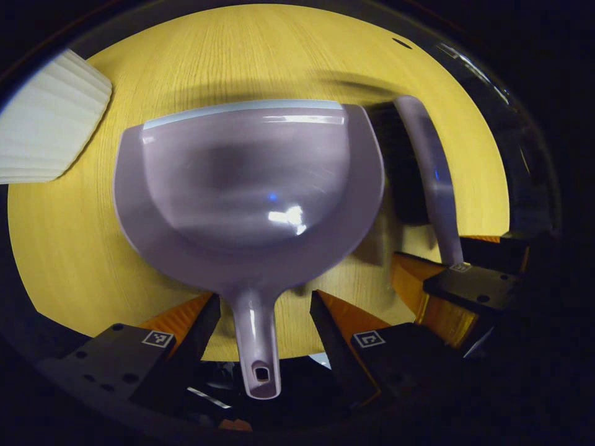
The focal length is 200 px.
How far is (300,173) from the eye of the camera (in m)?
0.13

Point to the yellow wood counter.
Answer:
(64, 261)

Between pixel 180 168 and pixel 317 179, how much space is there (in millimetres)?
96

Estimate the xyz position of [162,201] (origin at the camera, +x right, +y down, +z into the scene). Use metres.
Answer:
(-0.093, -0.018, 0.114)

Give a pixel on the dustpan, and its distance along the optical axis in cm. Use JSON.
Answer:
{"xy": [247, 191], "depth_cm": 12.6}

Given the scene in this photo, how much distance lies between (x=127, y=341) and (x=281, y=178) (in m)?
0.14

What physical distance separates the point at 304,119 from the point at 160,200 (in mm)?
121

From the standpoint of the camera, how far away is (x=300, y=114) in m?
0.12

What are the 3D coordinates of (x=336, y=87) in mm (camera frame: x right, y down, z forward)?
(43, -140, 139)

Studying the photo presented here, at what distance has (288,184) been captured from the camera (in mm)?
130

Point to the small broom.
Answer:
(423, 173)

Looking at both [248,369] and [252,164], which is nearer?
[248,369]

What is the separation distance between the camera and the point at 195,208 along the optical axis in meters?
0.12

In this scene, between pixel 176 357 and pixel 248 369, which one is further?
pixel 248 369

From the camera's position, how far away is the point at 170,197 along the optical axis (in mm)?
115

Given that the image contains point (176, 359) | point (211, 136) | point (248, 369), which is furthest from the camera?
point (211, 136)

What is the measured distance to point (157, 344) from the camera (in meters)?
0.05

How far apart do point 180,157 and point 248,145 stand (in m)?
0.05

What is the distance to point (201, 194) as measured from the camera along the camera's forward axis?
0.393 ft

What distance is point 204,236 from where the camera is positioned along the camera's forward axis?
0.399 ft
